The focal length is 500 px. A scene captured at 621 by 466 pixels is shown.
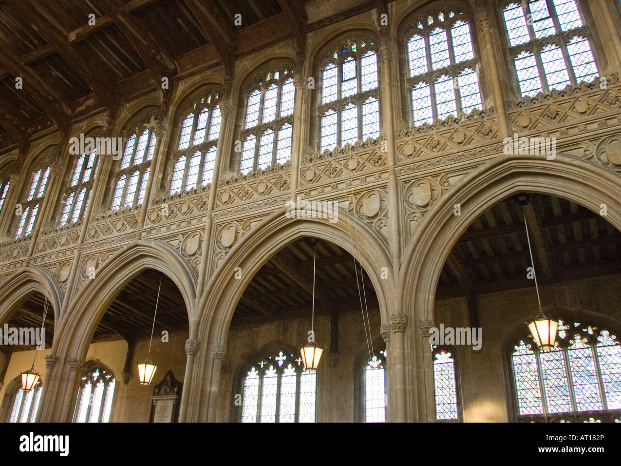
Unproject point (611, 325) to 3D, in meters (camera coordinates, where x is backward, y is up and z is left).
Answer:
(-12.69, -2.33, -7.60)

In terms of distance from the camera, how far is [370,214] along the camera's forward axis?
10.7 meters

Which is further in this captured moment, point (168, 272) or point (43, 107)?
point (43, 107)

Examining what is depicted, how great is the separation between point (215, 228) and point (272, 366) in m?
6.49

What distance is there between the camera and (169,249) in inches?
507

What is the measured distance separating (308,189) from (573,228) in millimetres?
6359

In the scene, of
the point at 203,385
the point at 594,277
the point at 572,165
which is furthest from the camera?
the point at 594,277

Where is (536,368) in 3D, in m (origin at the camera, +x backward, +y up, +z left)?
(-13.13, -3.54, -5.88)

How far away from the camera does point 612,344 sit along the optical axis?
12.6 m

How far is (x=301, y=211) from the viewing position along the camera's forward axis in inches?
456

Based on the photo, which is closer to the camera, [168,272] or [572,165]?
[572,165]

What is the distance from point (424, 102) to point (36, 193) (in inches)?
558

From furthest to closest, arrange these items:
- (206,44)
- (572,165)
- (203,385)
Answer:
(206,44) → (203,385) → (572,165)

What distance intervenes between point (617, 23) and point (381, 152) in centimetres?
530

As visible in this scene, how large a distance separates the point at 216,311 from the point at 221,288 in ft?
1.75

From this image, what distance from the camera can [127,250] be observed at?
13637mm

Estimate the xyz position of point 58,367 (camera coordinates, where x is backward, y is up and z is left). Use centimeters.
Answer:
(-1321, -351, 659)

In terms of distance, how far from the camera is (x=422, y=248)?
984cm

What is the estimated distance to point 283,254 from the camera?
13588mm

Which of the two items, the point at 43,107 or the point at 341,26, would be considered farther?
the point at 43,107

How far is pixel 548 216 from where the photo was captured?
11.7m

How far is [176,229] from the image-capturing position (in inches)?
520

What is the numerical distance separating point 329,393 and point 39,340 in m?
12.8
